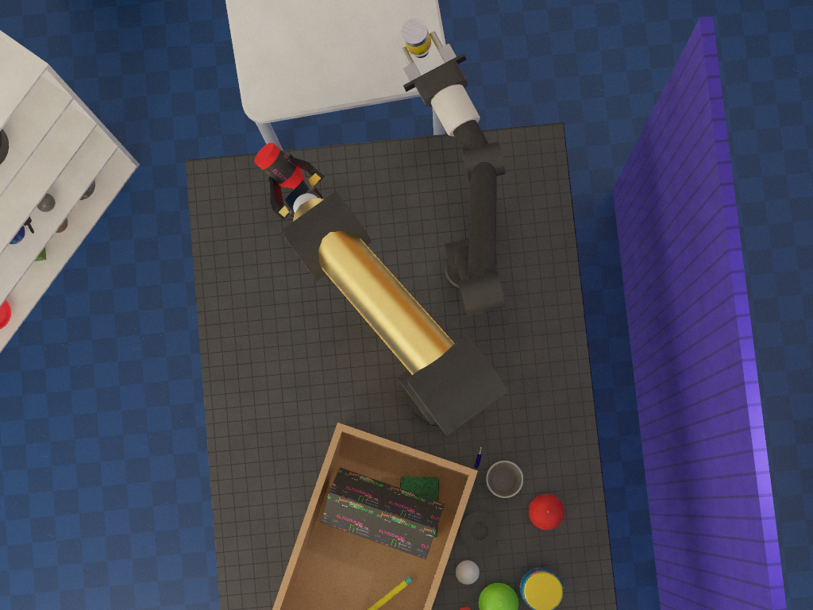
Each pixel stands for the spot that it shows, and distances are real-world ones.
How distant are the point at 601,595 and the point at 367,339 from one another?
0.628 metres

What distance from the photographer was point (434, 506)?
2.732m

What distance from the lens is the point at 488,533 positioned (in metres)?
2.803

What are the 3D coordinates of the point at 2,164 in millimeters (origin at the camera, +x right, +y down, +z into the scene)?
(-793, -277, 3058)

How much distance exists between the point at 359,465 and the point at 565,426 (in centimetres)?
38.3

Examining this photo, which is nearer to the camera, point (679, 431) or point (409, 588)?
point (409, 588)

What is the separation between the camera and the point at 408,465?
283.9 cm

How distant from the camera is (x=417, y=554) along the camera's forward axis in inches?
107.31

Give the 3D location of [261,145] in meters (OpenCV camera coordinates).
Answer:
(-0.344, -0.378, 3.702)

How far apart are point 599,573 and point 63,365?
1.466 metres

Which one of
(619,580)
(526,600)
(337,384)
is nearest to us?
(526,600)

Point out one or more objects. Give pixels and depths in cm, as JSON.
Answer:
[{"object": "bottle", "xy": [416, 37], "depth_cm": 264.1}, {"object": "box", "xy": [382, 513], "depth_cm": 269.5}]

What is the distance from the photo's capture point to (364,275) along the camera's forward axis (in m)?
2.360

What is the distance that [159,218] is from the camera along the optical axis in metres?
3.686

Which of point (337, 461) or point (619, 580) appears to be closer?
point (337, 461)

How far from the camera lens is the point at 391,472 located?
9.312 ft

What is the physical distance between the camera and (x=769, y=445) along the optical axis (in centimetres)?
357.7

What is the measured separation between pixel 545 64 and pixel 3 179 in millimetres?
1337
